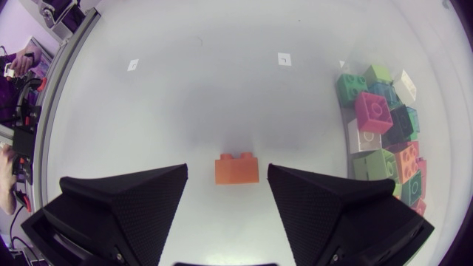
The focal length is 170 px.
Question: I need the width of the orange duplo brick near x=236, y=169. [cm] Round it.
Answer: 2 centimeters

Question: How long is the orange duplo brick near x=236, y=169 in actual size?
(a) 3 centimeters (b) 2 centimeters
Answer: a

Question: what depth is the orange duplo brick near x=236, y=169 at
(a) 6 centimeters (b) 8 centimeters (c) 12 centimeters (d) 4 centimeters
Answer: c

